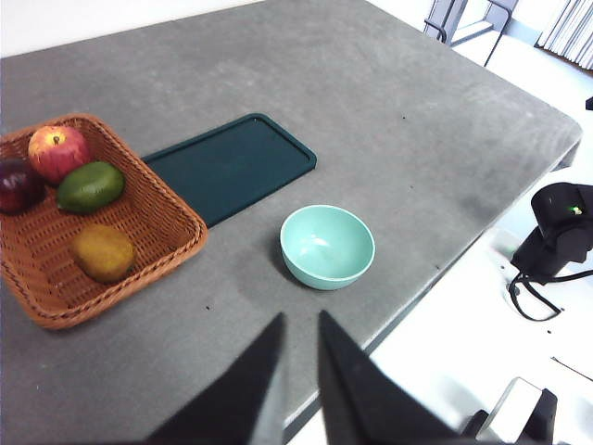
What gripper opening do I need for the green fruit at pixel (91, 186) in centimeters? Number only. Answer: 5.4
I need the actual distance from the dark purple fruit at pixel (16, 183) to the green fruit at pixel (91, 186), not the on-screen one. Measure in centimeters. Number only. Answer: 8.1
